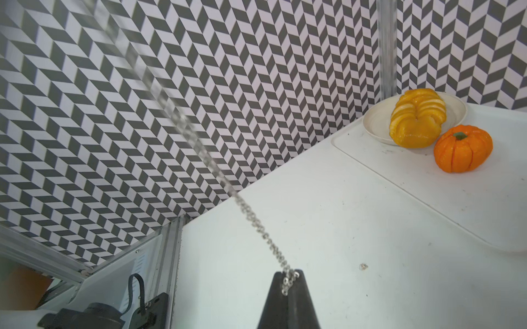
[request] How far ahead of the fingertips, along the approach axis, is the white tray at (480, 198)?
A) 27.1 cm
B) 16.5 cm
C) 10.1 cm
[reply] B)
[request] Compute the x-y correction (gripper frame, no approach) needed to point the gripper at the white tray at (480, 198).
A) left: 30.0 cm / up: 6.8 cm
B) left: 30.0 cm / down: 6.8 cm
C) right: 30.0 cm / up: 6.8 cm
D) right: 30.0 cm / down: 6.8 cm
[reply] D)
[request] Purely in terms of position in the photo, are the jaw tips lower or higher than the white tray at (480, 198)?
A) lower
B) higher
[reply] A)
